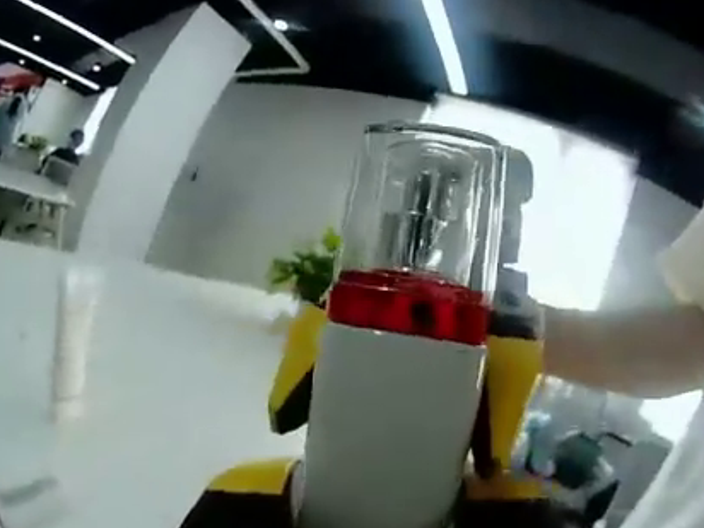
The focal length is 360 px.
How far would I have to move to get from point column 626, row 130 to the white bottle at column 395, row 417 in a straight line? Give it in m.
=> 3.11 metres
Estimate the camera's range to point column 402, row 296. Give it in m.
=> 0.07 metres
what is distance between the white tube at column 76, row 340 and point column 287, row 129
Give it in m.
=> 3.12 metres
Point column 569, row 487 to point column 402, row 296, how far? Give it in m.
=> 1.88 metres
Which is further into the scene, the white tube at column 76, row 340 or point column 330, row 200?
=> point column 330, row 200
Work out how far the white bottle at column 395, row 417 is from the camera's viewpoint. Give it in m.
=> 0.07 metres
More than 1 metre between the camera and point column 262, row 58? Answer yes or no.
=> yes
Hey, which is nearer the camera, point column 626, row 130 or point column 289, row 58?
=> point column 626, row 130
